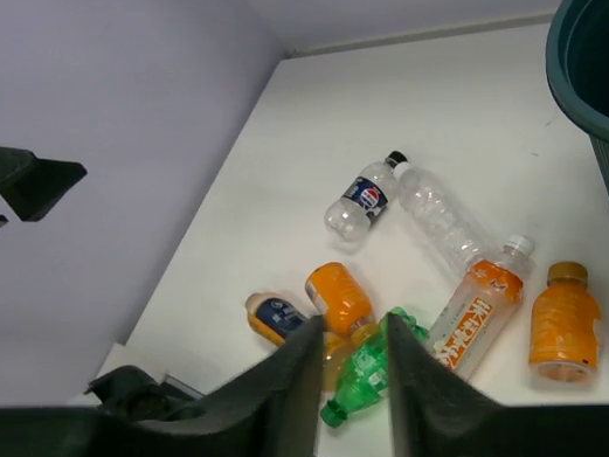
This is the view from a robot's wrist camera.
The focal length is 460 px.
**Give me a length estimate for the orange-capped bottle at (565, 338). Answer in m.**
about 0.122 m

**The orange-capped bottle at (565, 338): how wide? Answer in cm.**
about 6.1 cm

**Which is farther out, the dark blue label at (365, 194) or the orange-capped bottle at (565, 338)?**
the dark blue label

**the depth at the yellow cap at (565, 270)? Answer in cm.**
about 47.5 cm

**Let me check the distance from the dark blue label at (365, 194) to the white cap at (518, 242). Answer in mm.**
about 229 mm

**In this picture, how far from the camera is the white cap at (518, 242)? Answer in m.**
about 0.509 m

